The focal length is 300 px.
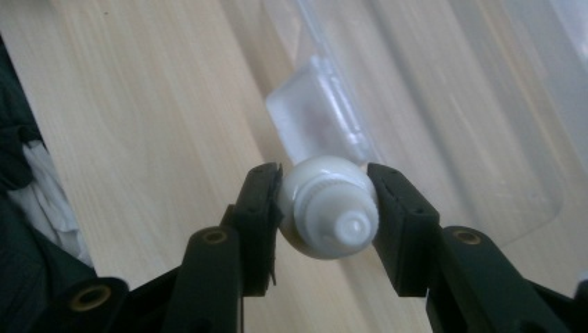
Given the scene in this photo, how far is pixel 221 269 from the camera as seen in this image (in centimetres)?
5.9

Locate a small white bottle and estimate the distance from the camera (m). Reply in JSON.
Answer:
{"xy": [327, 208], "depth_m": 0.077}

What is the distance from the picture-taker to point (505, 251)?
0.264 meters

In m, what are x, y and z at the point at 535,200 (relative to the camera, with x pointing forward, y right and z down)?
(0.270, 0.219, 0.031)

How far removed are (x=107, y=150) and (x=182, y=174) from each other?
0.064 metres

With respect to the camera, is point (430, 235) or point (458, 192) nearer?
point (430, 235)

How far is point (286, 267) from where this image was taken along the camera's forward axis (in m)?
0.249

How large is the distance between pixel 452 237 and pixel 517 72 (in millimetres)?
291

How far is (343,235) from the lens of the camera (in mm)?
75

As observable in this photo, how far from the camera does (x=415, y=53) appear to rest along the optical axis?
0.272 m

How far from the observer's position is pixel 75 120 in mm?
245

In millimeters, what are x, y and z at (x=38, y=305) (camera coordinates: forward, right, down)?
(279, -238, 130)

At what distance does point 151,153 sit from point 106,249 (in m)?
0.084

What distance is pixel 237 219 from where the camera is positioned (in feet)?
0.243

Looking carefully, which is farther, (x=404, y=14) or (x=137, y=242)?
(x=404, y=14)

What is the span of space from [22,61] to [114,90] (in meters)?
0.076

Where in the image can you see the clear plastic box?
[444, 104]

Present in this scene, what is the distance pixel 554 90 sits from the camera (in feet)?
0.917
